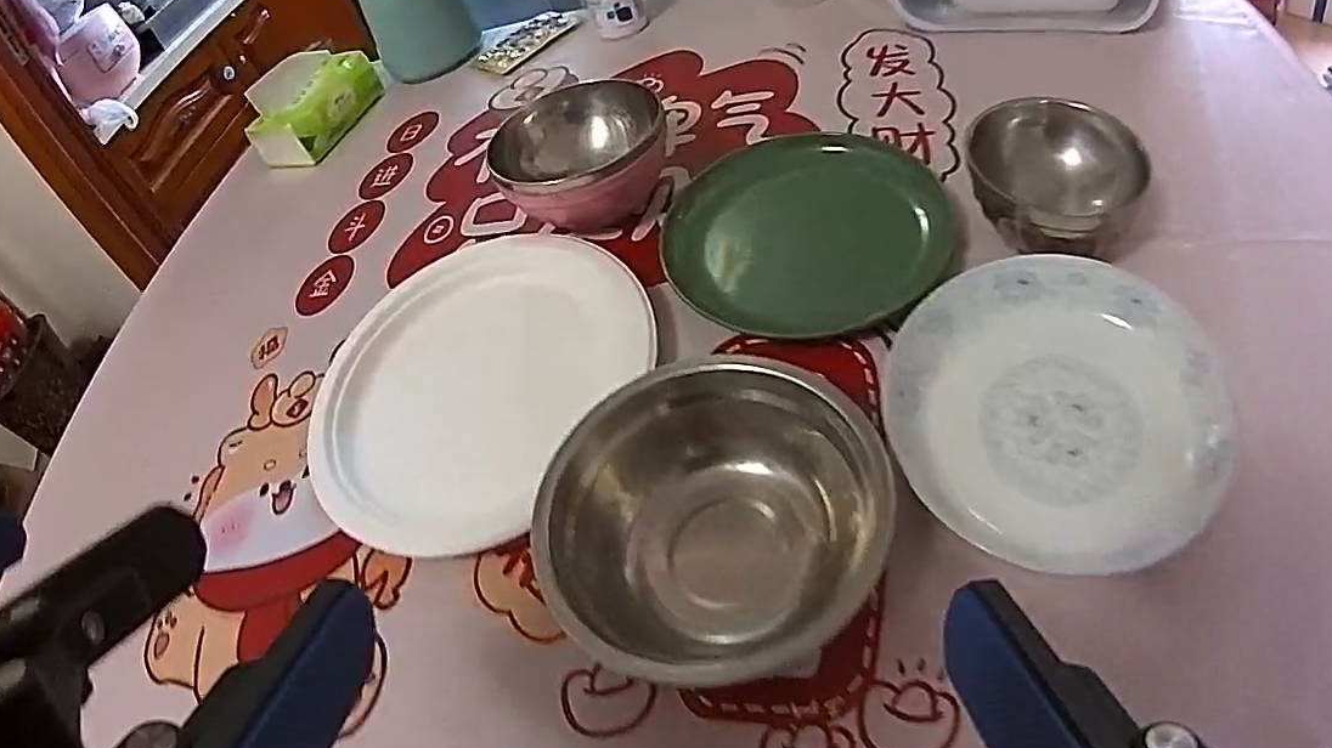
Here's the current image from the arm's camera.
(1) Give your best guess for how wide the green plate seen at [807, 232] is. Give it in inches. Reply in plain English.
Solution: The real width of the green plate seen at [807, 232] is roughly 7.2 in.
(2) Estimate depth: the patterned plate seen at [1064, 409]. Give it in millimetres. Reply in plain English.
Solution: In this image, the depth of the patterned plate seen at [1064, 409] is roughly 326 mm.
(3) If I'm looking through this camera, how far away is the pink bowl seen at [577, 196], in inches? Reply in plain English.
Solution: Relative to the camera, the pink bowl seen at [577, 196] sits at a depth of 17.6 in.
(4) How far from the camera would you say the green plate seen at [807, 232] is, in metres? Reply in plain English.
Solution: The green plate seen at [807, 232] sits 0.441 m from the camera.
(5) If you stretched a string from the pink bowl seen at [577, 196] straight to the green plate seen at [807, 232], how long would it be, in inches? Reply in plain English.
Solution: The Euclidean distance from the pink bowl seen at [577, 196] to the green plate seen at [807, 232] measures 5.6 in.
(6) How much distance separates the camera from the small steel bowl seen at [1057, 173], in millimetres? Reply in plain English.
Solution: Relative to the camera, the small steel bowl seen at [1057, 173] sits at a depth of 382 mm.
